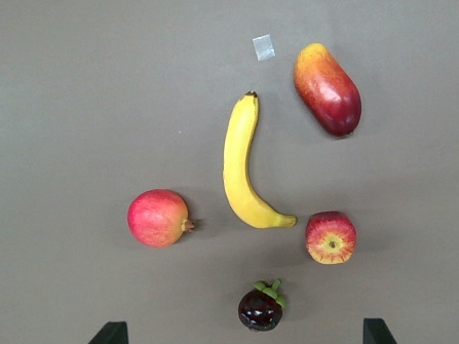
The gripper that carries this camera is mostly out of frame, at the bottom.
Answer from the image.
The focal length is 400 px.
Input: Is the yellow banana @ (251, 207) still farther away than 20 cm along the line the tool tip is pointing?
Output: Yep.
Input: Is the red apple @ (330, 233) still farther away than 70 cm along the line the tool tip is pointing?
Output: Nope.
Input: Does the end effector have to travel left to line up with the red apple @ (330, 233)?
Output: Nope.
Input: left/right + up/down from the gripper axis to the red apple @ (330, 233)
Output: 8.2 cm to the right, 3.7 cm down.
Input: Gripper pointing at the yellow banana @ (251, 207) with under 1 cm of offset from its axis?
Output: Nope.
